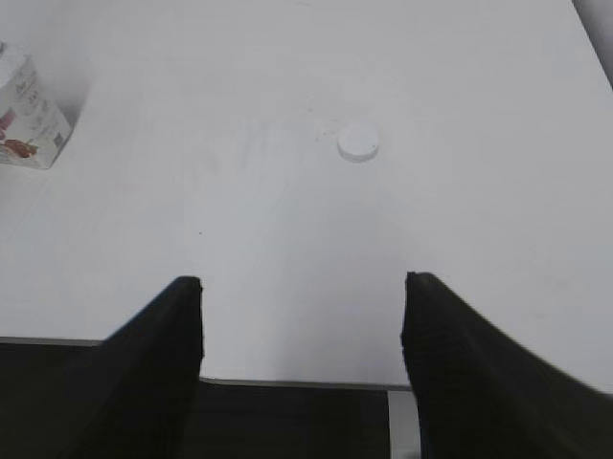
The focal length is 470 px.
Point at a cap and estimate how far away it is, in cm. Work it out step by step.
Position in the image: (359, 142)
Edge pixels: (337, 142), (378, 142)
Apparent span = 378 - 337 = 41 px
Physical span ≈ 4.0 cm
Depth = focal length × physical span / apparent span = 470 × 4.0 / 41 = 45.9 cm
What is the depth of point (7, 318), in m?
0.355
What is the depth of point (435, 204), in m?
0.416
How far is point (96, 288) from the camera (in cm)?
37.0
